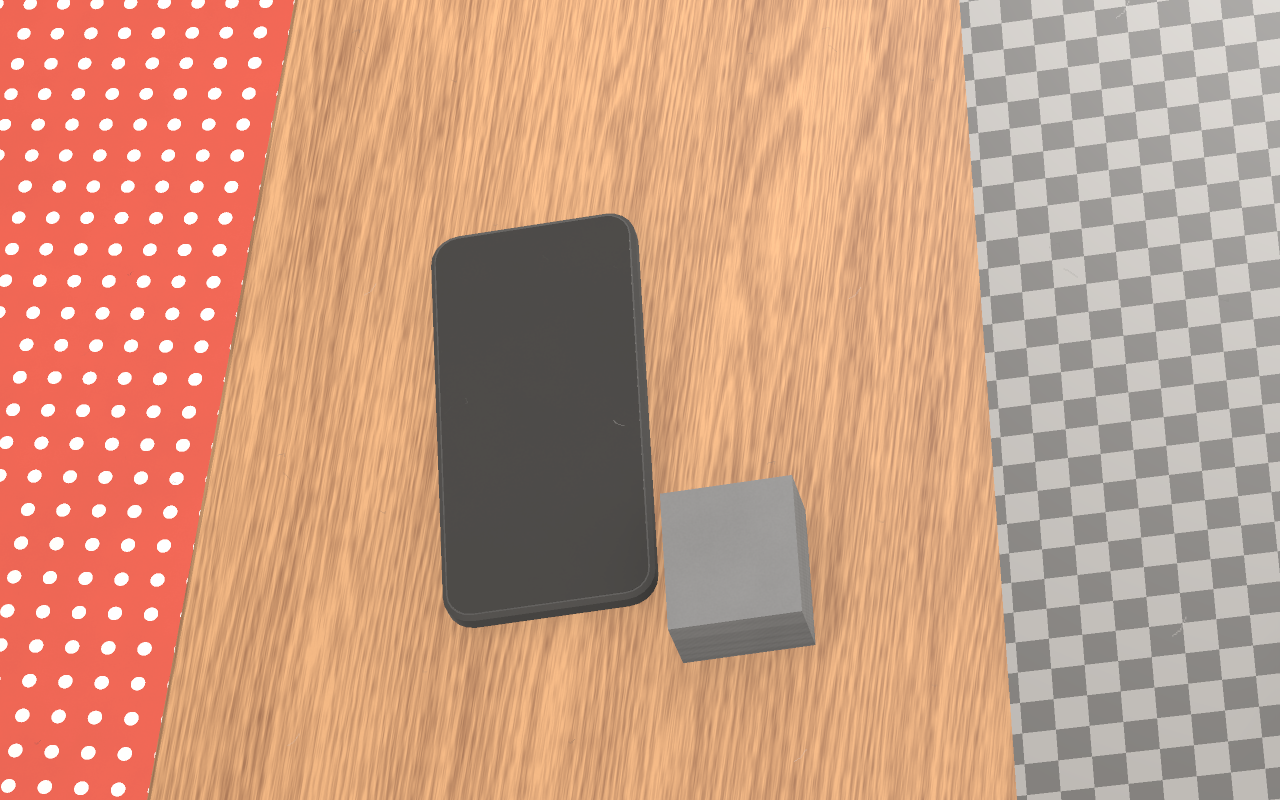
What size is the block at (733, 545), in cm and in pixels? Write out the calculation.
Physical span ~ 5.5 cm
Opposite edges: (725, 484), (748, 653)
Span in the image = sqrt((748 - 725)**2 + (653 - 484)**2) = 171 px
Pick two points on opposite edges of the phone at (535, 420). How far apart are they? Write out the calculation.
Physical span ~ 7.2 cm
Opposite edges: (437, 426), (648, 414)
Span in the image = sqrt((648 - 437)**2 + (426 - 414)**2) = 211 px
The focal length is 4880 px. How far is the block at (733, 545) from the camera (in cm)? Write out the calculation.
Distance = focal length * physical span / span in the image = 4880 * 5.5 / 171 = 157.0 cm
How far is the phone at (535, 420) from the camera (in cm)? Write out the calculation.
Distance = focal length * physical span / span in the image = 4880 * 7.2 / 211 = 166.5 cm
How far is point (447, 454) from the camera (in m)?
1.621
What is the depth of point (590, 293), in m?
1.640
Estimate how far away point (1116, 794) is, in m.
1.519
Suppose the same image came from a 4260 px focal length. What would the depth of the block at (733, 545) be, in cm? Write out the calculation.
Distance = focal length * physical span / span in the image = 4260 * 5.5 / 171 = 137.0 cm
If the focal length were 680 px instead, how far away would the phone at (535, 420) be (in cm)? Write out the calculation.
Distance = focal length * physical span / span in the image = 680 * 7.2 / 211 = 23.2 cm
